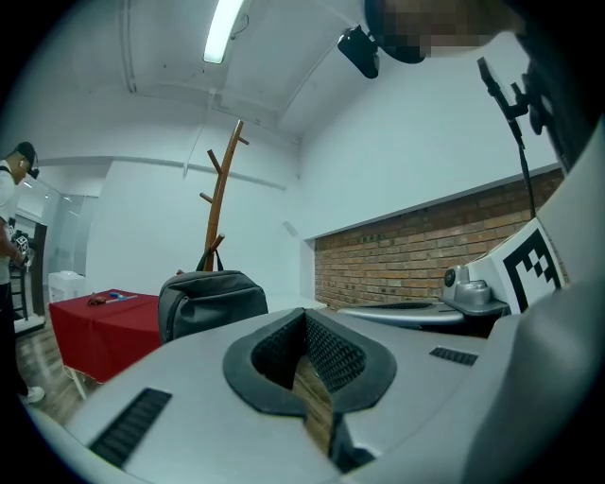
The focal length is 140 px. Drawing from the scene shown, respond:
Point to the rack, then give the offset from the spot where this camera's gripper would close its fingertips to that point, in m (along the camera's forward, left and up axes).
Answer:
(222,190), offset (0.340, 0.286, 0.230)

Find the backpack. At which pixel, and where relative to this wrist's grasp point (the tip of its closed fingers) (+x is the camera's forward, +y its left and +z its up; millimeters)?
(211, 298), offset (195, 231, -87)

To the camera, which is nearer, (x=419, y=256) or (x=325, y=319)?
(x=325, y=319)

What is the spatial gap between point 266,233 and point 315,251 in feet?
2.04

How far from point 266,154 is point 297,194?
26.43 inches

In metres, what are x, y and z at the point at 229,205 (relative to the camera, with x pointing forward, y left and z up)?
(1.431, 0.789, 0.383)

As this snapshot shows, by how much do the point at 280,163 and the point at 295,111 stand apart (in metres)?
0.77

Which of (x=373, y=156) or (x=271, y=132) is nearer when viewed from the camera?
(x=373, y=156)

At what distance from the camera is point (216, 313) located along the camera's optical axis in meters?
0.30

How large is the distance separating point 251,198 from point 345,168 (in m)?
1.05

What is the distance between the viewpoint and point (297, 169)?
6.255ft

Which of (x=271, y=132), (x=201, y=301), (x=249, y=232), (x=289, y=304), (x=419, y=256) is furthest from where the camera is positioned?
(x=271, y=132)

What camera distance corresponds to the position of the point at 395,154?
801 millimetres

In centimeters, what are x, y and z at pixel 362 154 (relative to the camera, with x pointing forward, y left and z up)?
(104.5, -50.1, 72.4)

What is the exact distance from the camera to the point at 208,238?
0.41 metres

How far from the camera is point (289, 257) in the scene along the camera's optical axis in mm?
1714

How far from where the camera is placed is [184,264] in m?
1.15

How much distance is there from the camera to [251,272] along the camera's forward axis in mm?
1475

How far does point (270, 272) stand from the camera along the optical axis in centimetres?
157.7
